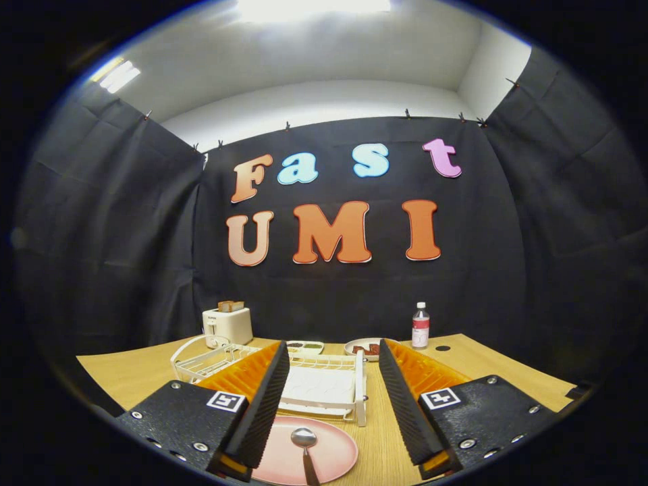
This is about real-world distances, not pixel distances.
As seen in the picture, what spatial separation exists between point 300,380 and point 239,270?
72.8 cm

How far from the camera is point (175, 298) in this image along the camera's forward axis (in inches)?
35.47

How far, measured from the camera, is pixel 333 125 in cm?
110.3

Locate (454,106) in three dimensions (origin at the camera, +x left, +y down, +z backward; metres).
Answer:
(-0.919, -1.146, -1.078)

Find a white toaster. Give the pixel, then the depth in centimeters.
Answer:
(227, 324), 62.3 centimeters

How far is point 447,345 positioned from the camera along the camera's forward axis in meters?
0.580

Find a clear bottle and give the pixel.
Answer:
(420, 326)

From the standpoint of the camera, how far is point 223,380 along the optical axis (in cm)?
7.7

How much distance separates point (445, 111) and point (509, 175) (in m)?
0.723

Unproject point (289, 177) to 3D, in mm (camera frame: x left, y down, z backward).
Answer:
(175, -381, -1074)

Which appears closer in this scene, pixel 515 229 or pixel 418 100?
pixel 515 229

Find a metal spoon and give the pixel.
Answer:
[304, 441]

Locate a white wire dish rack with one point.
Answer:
(325, 391)

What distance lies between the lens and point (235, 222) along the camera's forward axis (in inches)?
42.94

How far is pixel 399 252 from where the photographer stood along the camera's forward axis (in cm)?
86.4

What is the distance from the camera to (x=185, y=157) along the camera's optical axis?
3.671ft

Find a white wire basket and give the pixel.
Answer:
(200, 358)

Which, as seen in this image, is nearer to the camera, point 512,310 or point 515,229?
point 512,310

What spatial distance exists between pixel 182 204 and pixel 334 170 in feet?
2.892

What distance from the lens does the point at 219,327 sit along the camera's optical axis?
607 millimetres

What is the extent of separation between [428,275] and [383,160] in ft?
2.098

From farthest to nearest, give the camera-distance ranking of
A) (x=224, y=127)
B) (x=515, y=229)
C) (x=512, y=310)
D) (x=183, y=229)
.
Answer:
1. (x=224, y=127)
2. (x=183, y=229)
3. (x=515, y=229)
4. (x=512, y=310)
